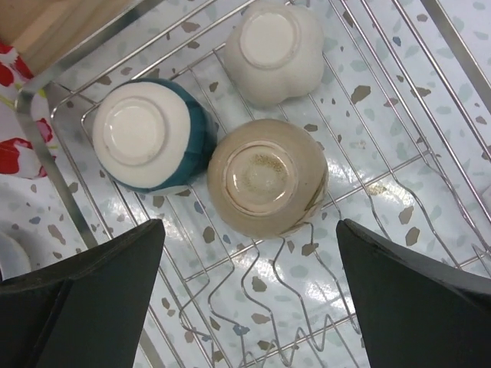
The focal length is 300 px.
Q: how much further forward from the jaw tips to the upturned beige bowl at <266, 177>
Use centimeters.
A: 7.6 centimetres
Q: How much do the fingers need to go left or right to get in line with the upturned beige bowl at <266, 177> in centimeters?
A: right by 1.3 centimetres
